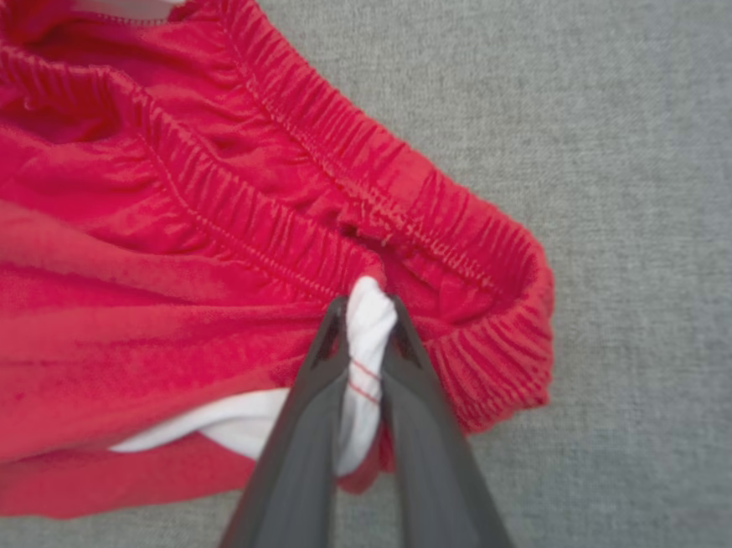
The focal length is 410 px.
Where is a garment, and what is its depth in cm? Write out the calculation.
Location: (113, 194)
Opposite edges: (183, 3), (183, 499)
Size in pixels = 499 - 3 = 496 px
Actual size ≈ 14.2 cm
Distance = focal length * actual size / size in pixels = 410 * 14.2 / 496 = 11.7 cm
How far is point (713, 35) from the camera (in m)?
0.103
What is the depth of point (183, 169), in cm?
11.1
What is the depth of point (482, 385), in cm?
8.3
